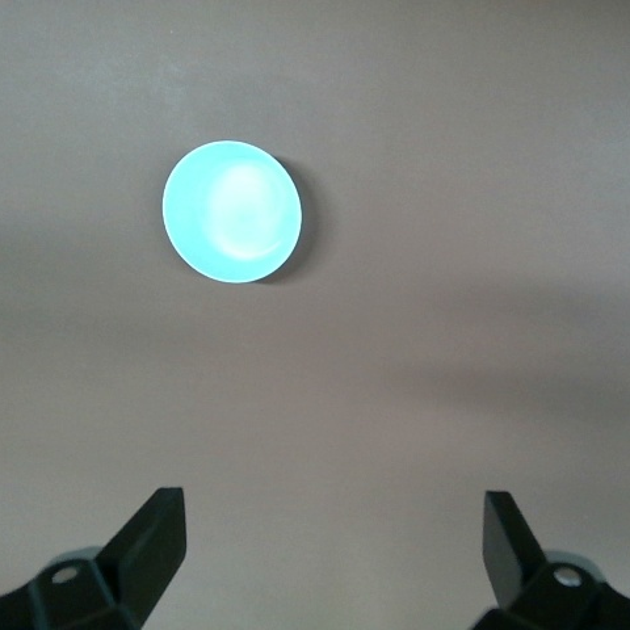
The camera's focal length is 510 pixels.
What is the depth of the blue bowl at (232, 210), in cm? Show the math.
Actual size ≈ 12.1 cm
Edges: (180, 160), (283, 263)
Size in the image = √((283 − 180)² + (263 − 160)²) = 146 px
Depth = focal length × actual size / size in the image = 510 × 12.1 / 146 = 42.3 cm
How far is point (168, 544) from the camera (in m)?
0.138
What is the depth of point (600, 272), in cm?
47.9
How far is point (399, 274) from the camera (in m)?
0.485
